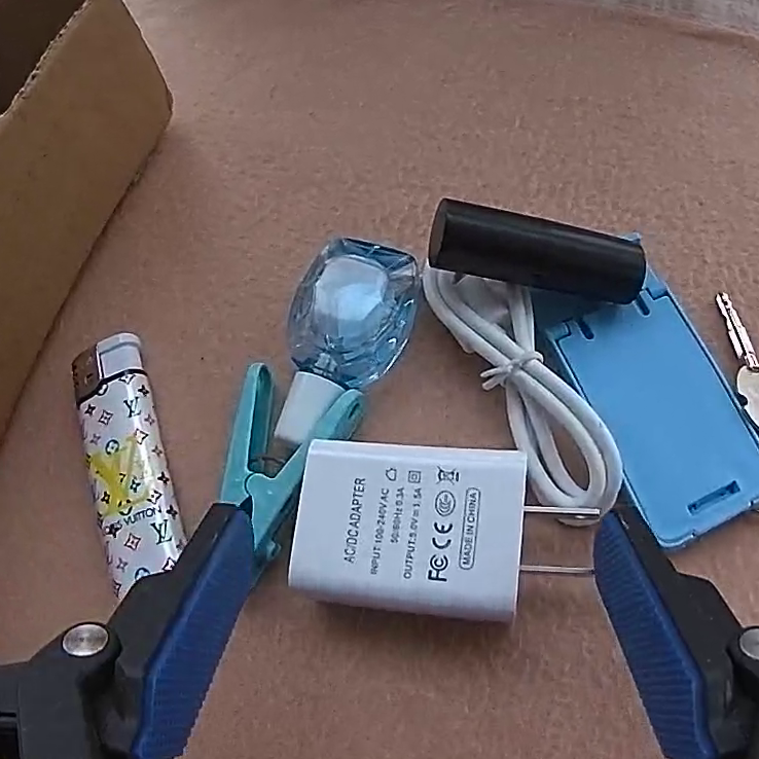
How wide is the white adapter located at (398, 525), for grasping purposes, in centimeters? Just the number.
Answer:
4.5
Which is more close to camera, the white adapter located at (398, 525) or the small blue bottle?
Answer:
white adapter
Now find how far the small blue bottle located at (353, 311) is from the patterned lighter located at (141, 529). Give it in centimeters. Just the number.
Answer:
7.5
